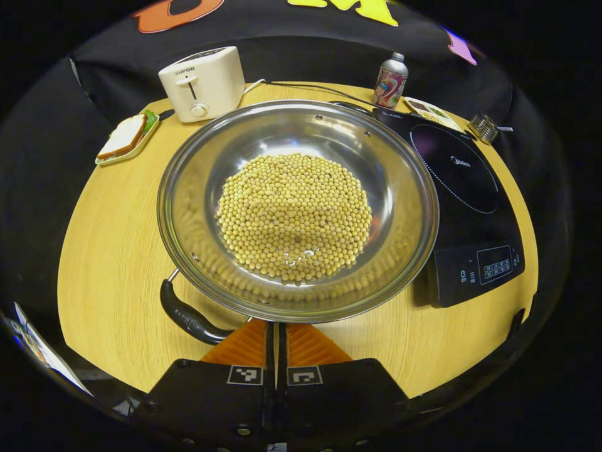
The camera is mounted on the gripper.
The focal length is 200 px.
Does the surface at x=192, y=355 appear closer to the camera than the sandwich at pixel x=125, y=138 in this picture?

Yes

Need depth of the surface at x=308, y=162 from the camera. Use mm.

218 millimetres

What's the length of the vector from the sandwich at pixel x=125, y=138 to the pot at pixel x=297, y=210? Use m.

0.367 metres

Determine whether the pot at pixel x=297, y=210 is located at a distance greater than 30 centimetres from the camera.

No

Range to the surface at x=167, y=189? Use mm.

140 millimetres

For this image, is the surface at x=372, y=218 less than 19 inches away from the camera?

Yes

